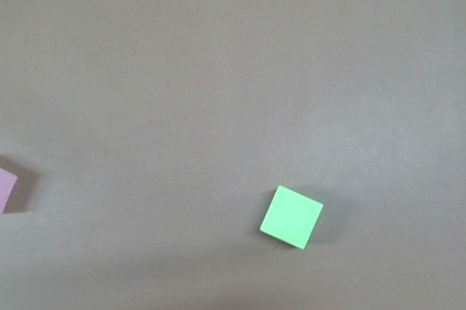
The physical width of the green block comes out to 2 in.
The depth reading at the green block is 21 in.
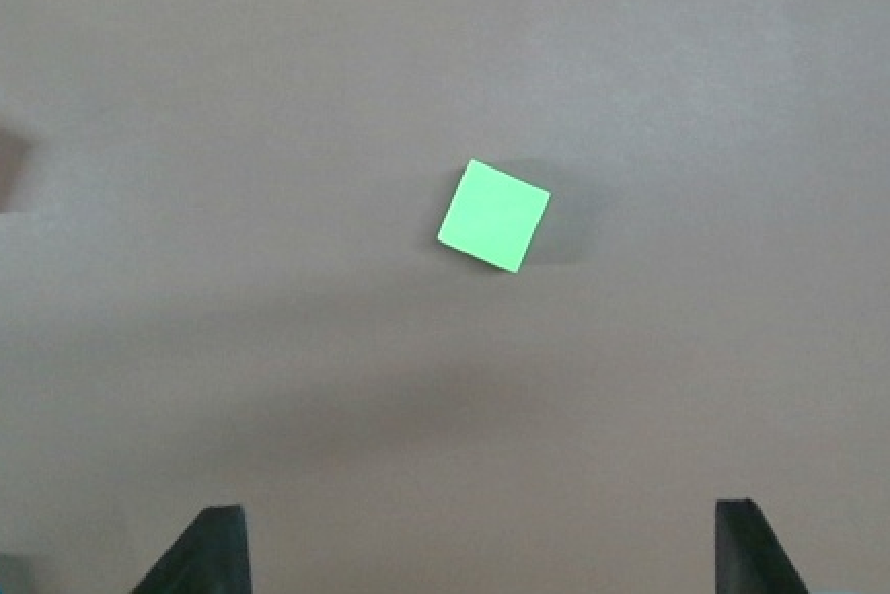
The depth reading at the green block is 22 in.
